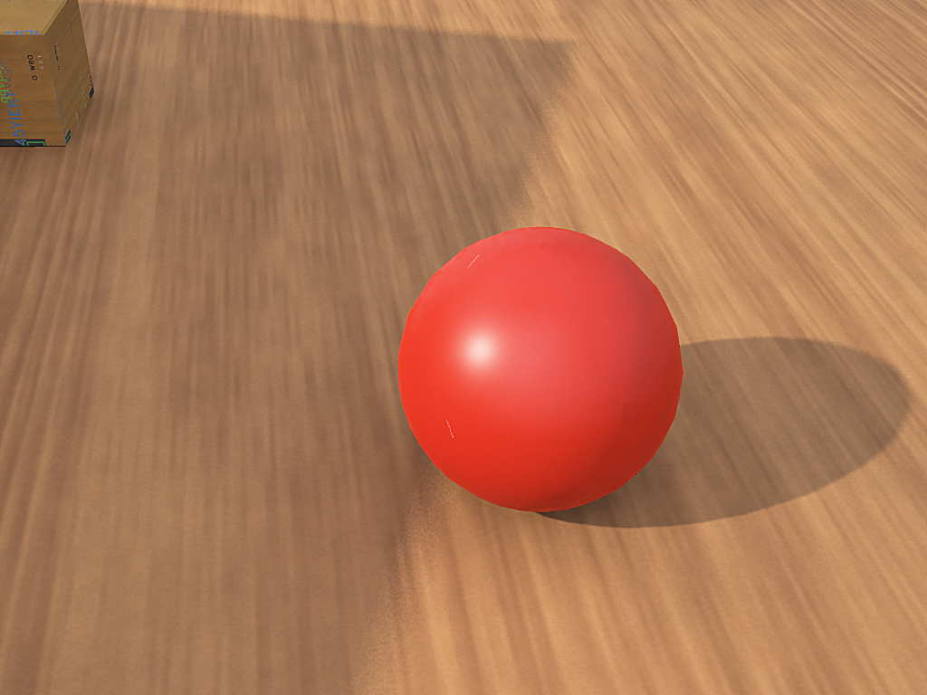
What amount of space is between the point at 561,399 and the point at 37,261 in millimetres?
178

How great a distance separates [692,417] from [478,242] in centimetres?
7.3

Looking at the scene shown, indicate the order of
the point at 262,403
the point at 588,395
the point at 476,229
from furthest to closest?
the point at 476,229 > the point at 262,403 > the point at 588,395

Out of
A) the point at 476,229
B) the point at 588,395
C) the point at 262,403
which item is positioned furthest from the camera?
the point at 476,229

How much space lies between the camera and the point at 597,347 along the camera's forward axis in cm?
20.8

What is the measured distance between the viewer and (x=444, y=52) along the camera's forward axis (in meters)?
0.450

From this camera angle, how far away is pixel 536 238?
0.727ft

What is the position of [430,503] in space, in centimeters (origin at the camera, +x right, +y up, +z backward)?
(-0.7, -3.3, -24.3)

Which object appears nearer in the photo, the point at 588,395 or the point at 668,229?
the point at 588,395

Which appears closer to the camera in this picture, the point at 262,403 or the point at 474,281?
the point at 474,281

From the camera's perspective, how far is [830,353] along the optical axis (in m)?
0.290

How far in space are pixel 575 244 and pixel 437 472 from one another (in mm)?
62

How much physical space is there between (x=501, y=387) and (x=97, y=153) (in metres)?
0.219

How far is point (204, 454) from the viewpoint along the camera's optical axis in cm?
25.5

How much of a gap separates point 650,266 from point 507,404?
0.127 meters

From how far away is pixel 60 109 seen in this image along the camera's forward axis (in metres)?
0.370

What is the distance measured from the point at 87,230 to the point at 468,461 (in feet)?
0.553

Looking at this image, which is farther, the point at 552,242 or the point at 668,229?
the point at 668,229

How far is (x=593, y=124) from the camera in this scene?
15.68 inches

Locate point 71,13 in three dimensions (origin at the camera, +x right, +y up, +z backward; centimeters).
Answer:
(-12.9, 11.0, -38.5)

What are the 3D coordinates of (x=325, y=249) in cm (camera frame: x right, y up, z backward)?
(-3.9, 2.8, -32.7)

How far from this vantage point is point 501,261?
21.7 cm

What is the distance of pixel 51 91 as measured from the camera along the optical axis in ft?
1.200
